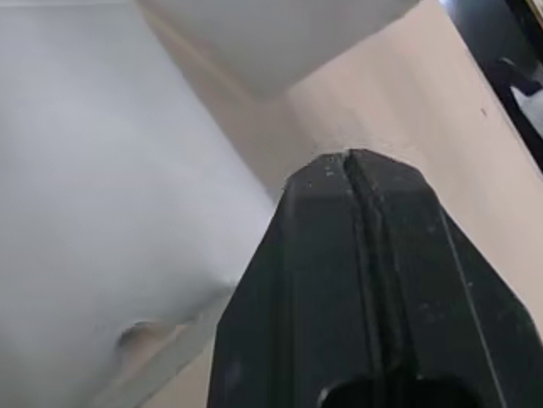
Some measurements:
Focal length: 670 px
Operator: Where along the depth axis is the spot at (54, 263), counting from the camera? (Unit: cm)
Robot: 13 centimetres from the camera.
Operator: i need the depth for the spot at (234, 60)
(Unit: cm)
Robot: 24 centimetres, roughly.
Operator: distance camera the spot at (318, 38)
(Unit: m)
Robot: Estimated at 0.24 metres.
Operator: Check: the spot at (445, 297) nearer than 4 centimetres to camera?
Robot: No
